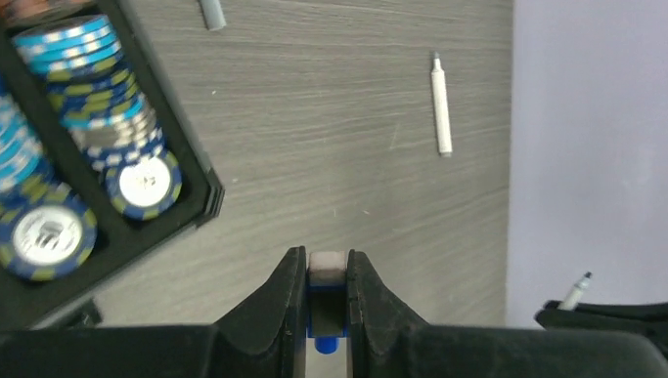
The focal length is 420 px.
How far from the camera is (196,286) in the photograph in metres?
0.300

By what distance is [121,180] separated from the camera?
0.710 feet

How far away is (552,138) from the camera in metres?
0.560

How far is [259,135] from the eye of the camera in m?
0.323

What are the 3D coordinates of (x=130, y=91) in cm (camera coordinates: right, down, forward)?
(-9.8, -4.7, 20.4)

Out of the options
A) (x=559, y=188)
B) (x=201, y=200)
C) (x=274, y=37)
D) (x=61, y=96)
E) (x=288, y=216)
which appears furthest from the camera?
(x=559, y=188)

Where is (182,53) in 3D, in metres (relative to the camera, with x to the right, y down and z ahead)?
(-0.099, -0.089, 0.279)

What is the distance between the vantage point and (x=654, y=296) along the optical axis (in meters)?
0.510

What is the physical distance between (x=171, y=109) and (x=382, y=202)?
243mm

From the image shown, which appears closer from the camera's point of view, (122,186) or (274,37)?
(122,186)

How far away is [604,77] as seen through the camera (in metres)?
0.507

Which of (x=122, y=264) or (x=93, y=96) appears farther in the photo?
(x=122, y=264)

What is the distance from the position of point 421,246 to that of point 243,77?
10.64 inches

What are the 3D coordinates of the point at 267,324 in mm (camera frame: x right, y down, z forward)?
(-12, 25, 77)

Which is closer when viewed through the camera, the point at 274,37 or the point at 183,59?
the point at 183,59

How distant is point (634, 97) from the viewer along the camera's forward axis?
1.606 ft

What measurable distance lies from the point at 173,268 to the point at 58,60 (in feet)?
0.502

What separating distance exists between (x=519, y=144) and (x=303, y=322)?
553 millimetres

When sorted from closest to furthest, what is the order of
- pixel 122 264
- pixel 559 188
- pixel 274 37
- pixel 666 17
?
pixel 122 264
pixel 274 37
pixel 666 17
pixel 559 188

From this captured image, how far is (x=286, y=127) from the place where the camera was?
338 mm

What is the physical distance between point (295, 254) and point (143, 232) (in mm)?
131

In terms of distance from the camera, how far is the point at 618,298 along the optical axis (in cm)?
54.0

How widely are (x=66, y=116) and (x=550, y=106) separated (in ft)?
1.800
